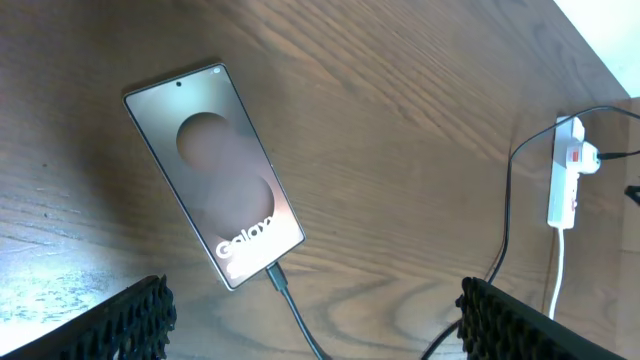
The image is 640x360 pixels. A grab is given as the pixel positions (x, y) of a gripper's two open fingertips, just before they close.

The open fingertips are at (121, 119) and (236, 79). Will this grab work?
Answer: No

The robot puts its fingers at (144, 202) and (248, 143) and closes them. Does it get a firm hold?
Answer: No

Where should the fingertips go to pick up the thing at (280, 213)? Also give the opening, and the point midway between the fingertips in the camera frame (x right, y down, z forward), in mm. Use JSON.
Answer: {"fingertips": [[169, 205], [274, 165]], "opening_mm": 90, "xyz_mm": [-77, 3, 259]}

